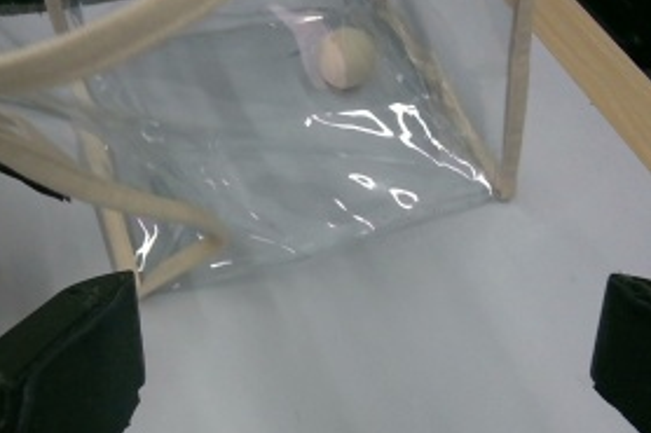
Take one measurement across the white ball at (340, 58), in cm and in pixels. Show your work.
True span ≈ 4.1 cm
Opposite edges: (319, 58), (373, 58)
Span in pixels = 373 - 319 = 54 px
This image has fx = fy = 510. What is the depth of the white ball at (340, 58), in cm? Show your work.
Distance from the camera = focal length × true span / span in pixels = 510 × 4.1 / 54 = 38.7 cm
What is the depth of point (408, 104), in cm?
36.6
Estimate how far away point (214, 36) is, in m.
0.377
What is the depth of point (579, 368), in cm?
28.3
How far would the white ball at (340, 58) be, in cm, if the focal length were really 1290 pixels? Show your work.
Distance from the camera = focal length × true span / span in pixels = 1290 × 4.1 / 54 = 97.9 cm
